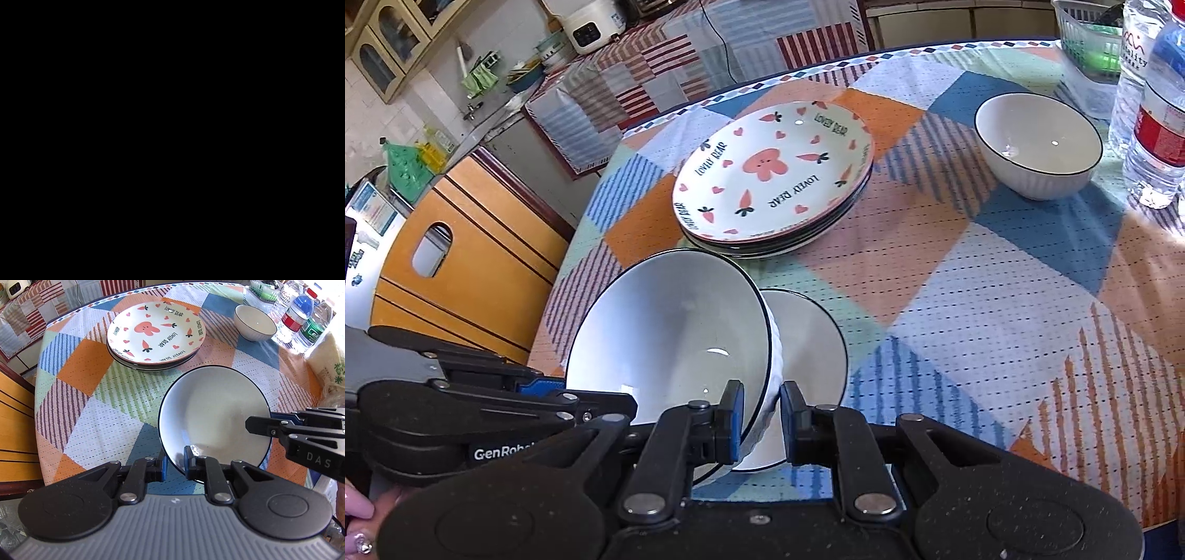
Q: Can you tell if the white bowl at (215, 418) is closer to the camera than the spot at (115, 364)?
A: Yep.
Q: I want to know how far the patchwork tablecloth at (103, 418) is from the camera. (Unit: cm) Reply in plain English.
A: The distance between the camera and the patchwork tablecloth at (103, 418) comes out to 26.9 centimetres.
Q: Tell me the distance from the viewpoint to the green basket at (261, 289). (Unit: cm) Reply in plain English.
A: From the lens, the green basket at (261, 289) is about 33.1 centimetres away.
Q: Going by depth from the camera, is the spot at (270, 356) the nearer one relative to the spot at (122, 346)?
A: Nope.
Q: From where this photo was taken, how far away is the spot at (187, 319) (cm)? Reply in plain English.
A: The z-distance from the camera to the spot at (187, 319) is 31.9 centimetres.
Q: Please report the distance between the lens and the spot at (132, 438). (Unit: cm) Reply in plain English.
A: The camera sees the spot at (132, 438) at a depth of 26.0 centimetres.
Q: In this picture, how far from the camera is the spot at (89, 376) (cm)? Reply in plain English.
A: As far as I can tell, the spot at (89, 376) is 29.6 centimetres from the camera.
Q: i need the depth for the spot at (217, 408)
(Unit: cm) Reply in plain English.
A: From the lens, the spot at (217, 408) is about 16.8 centimetres away.
